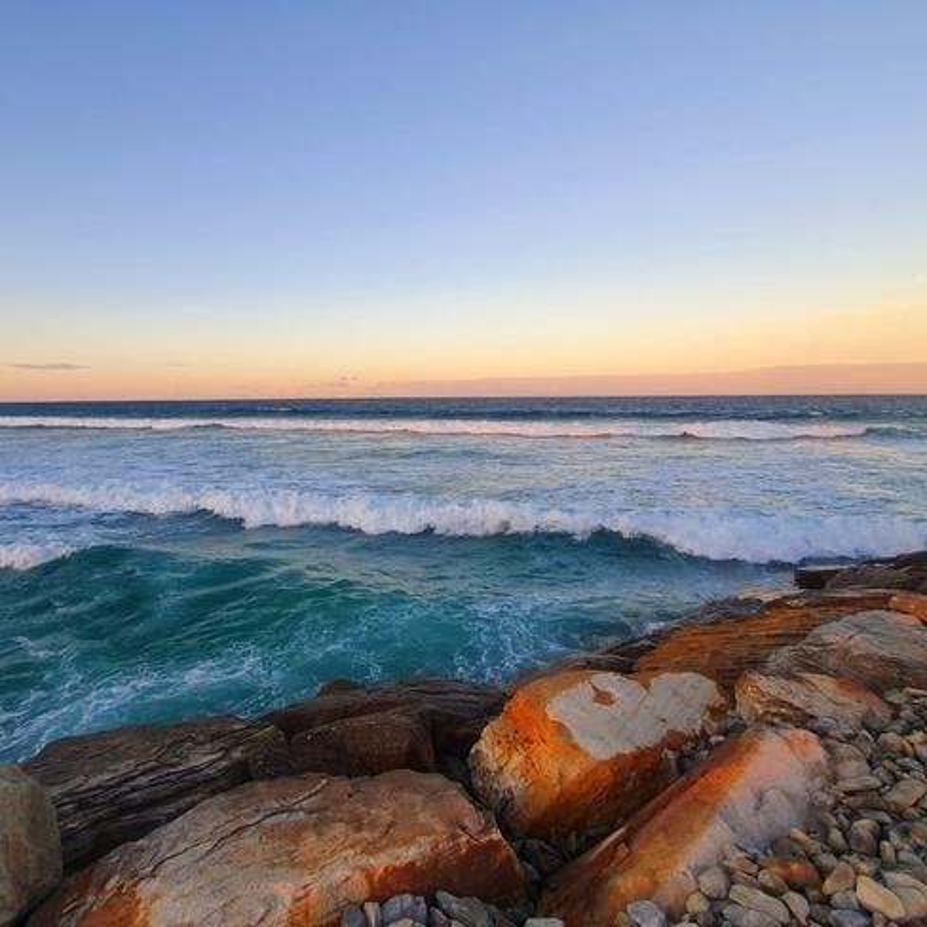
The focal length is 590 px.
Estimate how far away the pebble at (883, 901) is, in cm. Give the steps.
Endpoints: (855, 883), (905, 916)
Physical span: about 22.6 cm
Span in pixels = sqrt((905 - 855)^2 + (916 - 883)^2) = 60 px
Depth = focal length * physical span / span in pixels = 590 * 22.6 / 60 = 222.2 cm
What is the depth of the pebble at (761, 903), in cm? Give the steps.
Endpoints: (730, 900), (790, 918)
Physical span: about 24.7 cm
Span in pixels = sqrt((790 - 730)^2 + (918 - 900)^2) = 63 px
Depth = focal length * physical span / span in pixels = 590 * 24.7 / 63 = 231.3 cm
